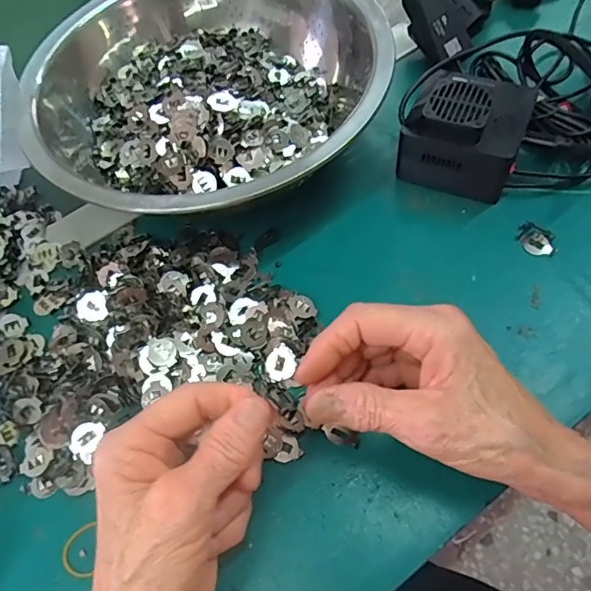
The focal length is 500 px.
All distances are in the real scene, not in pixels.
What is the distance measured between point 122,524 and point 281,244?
0.694ft

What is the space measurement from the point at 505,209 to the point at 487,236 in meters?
0.027

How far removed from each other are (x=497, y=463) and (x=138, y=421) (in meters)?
0.157

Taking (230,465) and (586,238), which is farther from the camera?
(586,238)

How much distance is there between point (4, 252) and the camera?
36.0 centimetres

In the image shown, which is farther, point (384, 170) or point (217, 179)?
point (384, 170)

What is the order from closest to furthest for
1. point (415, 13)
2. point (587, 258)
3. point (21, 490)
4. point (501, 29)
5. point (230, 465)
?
1. point (230, 465)
2. point (21, 490)
3. point (587, 258)
4. point (415, 13)
5. point (501, 29)

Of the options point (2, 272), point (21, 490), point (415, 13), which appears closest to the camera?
point (21, 490)

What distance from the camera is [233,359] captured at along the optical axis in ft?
1.009

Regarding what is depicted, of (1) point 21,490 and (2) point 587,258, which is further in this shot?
(2) point 587,258

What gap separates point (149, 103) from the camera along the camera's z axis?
36.0 cm

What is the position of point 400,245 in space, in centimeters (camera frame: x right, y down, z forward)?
(7.3, -3.4, 34.8)

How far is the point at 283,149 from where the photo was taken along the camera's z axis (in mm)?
351

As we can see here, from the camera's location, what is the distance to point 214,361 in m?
0.306

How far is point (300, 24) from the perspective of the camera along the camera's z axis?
0.380 metres

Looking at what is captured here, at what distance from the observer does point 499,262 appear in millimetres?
330

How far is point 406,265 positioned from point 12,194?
1.051 ft

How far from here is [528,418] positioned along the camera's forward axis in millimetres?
218

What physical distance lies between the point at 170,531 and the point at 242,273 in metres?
0.183

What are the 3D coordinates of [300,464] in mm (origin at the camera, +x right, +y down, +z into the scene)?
(3, 94, 279)

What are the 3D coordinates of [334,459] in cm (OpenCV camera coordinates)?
(2.2, 9.1, 27.8)

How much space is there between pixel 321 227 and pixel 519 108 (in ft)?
0.512

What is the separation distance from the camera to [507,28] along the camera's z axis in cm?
47.3
